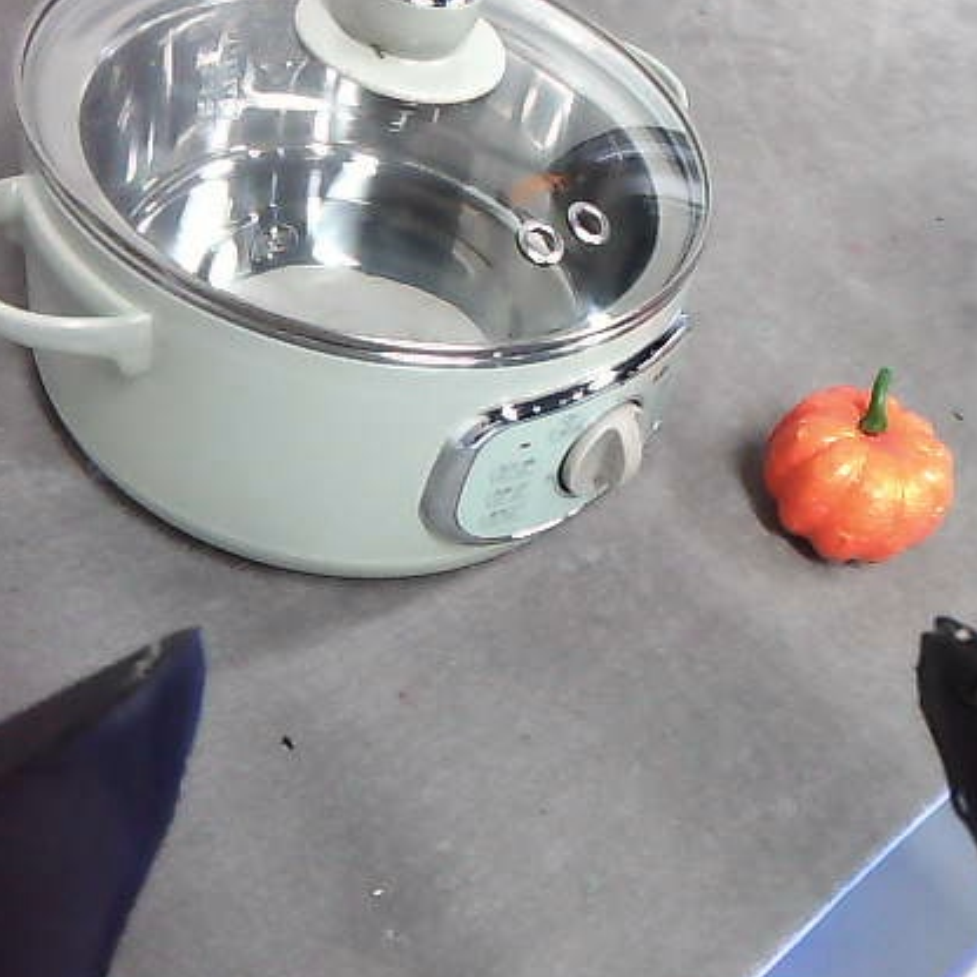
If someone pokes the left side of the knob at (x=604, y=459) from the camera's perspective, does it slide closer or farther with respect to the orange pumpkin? Closer
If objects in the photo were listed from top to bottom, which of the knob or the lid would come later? The knob
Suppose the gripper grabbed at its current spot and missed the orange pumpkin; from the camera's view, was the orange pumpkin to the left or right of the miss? Right
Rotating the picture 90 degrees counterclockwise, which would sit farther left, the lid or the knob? The lid
